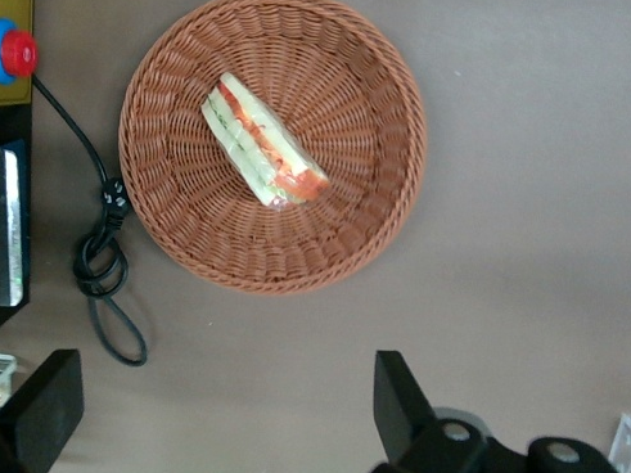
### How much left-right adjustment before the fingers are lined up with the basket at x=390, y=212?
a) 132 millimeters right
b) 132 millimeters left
a

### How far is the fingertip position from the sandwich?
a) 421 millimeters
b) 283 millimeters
b

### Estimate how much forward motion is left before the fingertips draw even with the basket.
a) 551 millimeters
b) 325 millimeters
b

